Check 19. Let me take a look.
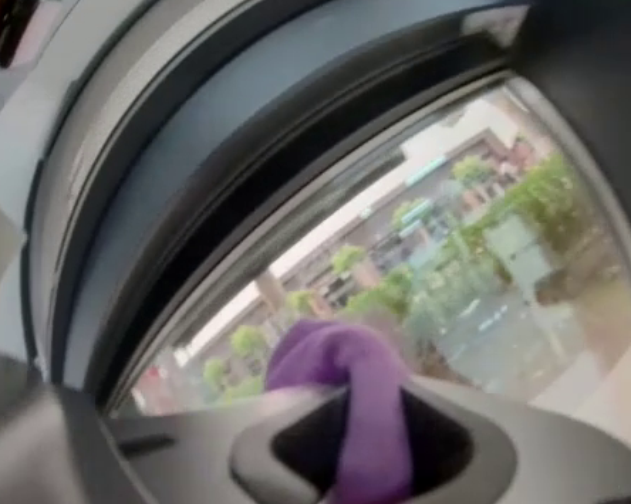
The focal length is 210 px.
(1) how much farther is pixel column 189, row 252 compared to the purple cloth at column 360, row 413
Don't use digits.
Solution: Eight centimetres.
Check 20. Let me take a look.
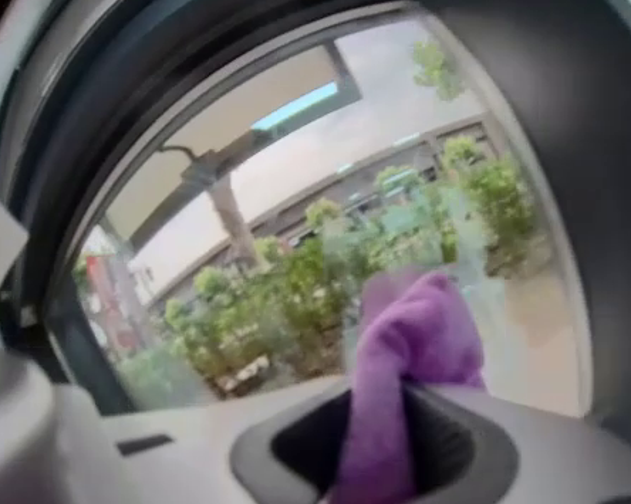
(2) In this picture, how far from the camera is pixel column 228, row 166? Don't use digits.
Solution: Nineteen centimetres.
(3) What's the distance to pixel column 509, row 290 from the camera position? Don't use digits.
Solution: Thirteen centimetres.
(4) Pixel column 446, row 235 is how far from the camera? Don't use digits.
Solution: Fifteen centimetres.
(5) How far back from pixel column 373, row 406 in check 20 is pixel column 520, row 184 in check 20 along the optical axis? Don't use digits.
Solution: Four centimetres.
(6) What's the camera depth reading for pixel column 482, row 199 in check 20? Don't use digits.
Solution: Fourteen centimetres.
